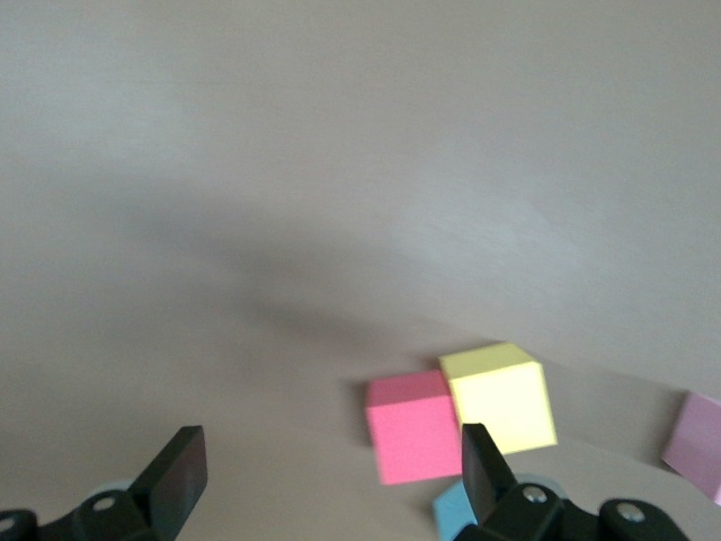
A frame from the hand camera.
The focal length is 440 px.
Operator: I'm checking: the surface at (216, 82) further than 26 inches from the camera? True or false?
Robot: False.
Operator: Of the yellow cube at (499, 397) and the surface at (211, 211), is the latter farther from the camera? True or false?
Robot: True.
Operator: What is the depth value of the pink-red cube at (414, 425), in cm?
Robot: About 31.1 centimetres.
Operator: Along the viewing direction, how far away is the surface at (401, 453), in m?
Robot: About 0.312 metres.
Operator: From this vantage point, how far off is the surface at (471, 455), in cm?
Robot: About 13.4 centimetres.
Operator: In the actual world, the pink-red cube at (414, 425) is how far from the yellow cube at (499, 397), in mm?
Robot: About 63 millimetres.
